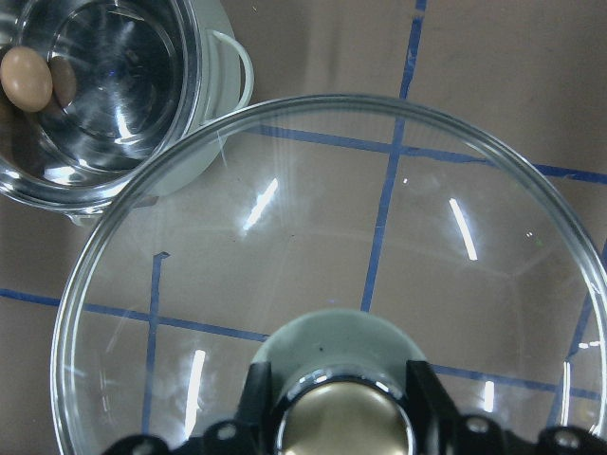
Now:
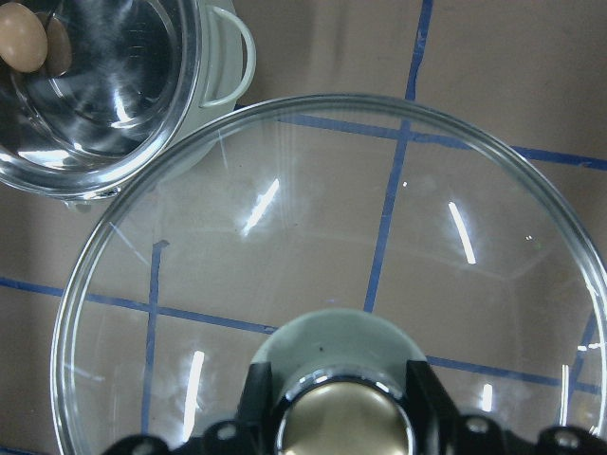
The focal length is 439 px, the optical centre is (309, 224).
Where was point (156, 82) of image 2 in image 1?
[157, 100]
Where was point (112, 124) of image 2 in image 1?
[115, 140]
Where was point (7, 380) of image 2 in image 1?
[9, 391]
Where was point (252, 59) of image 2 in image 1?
[250, 79]
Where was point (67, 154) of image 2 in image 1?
[73, 171]
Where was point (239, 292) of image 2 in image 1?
[238, 302]
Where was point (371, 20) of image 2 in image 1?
[363, 40]
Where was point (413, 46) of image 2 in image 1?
[404, 65]
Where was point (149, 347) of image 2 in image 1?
[150, 356]
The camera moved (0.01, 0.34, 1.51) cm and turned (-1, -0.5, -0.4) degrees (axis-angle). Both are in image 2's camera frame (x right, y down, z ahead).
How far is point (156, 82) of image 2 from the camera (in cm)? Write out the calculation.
Match in image 1: (157, 100)
Lens distortion: small
Corrected for the turn = (157, 100) rotated by (1, 0.5, 0.4) degrees = (161, 91)
Shift in y = 91 − 82 = 9 px, too small to triangulate
Depth by eye ≈ 41.1 cm
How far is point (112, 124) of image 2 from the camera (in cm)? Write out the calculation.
Match in image 1: (115, 140)
Lens distortion: small
Corrected for the turn = (115, 140) rotated by (1, 0.5, 0.4) degrees = (120, 131)
Shift in x = 120 − 112 = 8 px, too small to triangulate
Depth by eye ≈ 42.1 cm
